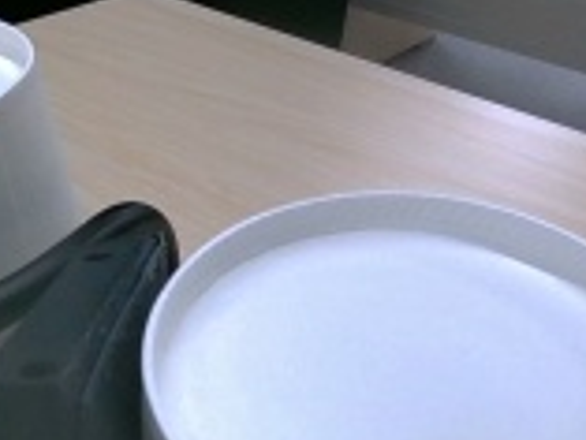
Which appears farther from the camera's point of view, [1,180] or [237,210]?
[237,210]

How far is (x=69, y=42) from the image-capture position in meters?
0.545

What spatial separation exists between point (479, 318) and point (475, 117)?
0.389 meters

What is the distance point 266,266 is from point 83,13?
0.540 metres

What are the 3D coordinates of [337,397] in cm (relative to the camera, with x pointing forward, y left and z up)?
(7.8, -0.4, -1.7)

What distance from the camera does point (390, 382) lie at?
80 mm

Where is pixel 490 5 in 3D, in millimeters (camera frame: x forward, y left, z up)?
(1634, -400, 432)

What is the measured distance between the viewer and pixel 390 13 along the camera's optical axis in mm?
1806

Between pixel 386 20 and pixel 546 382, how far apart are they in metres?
1.815

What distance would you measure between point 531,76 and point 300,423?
1.708 m

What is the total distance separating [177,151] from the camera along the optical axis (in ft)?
1.377

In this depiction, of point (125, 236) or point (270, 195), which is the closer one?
point (125, 236)

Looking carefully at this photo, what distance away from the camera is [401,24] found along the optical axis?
1.802 meters

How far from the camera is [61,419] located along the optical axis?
6.9 cm

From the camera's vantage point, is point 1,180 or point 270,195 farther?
point 270,195

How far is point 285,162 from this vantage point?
0.412 metres

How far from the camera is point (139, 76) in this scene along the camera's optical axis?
1.642 ft

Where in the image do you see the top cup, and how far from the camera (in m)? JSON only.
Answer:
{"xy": [427, 430], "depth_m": 0.075}
